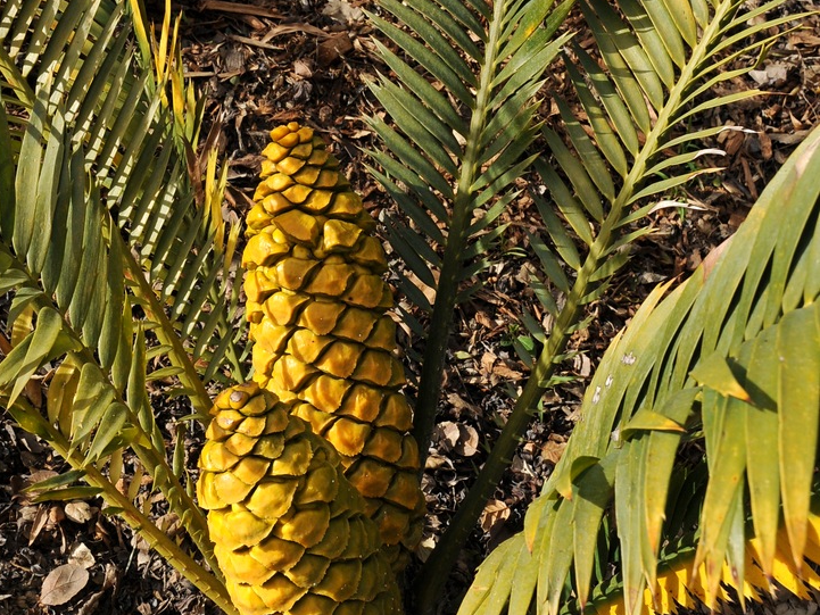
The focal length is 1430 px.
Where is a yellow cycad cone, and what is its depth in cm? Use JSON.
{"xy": [330, 325], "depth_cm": 106.3}
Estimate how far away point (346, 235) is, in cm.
106.2
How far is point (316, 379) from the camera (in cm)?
107.5
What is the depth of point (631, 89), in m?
1.16
